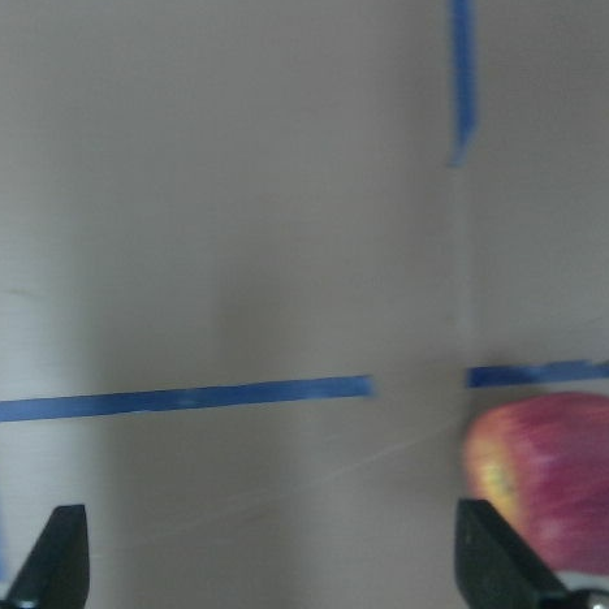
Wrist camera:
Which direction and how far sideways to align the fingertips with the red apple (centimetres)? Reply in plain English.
Around 11.4 cm right.
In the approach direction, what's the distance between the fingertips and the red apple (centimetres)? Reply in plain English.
Close to 7.4 cm.
